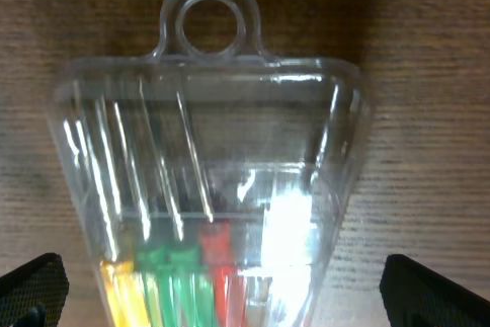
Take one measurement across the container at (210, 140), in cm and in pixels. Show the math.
Physical size ≈ 9.2 cm
Edge pixels: (59, 153), (362, 153)
Size in pixels = 362 - 59 = 303 px
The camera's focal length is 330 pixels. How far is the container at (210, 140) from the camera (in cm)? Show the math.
Depth = focal length * physical size / size in pixels = 330 * 9.2 / 303 = 10.0 cm
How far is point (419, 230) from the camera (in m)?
0.118
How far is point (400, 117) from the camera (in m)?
0.094
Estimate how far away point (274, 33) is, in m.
0.081
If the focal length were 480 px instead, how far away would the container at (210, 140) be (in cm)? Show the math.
Depth = focal length * physical size / size in pixels = 480 * 9.2 / 303 = 14.6 cm
